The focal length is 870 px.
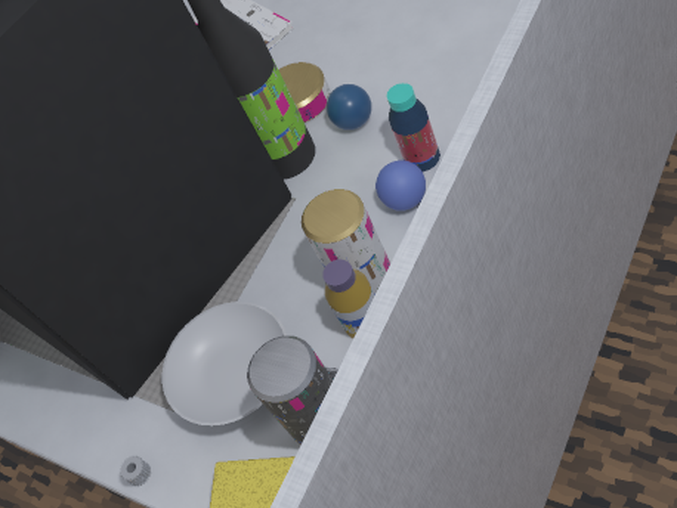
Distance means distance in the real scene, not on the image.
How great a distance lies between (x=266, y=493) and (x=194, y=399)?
157 millimetres

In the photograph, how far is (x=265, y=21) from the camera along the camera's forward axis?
1.238 m

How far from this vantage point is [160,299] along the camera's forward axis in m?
0.933

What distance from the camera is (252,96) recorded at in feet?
3.137

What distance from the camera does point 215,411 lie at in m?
0.907

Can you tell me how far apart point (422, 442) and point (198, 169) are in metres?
0.358

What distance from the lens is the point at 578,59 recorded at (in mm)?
1009

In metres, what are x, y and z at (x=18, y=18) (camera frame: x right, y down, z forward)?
(-0.254, -0.187, 0.683)

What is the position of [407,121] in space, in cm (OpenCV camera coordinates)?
(7.5, -14.5, 94.9)

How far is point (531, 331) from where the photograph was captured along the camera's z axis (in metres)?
1.094

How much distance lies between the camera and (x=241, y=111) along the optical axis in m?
0.922

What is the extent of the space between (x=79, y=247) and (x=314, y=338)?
0.265 meters

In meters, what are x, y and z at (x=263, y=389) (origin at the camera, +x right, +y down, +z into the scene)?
(-0.066, 0.120, 0.773)

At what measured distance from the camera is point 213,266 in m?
0.982

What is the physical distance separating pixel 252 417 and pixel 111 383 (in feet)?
0.517

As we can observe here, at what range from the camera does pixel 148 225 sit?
87.8 cm
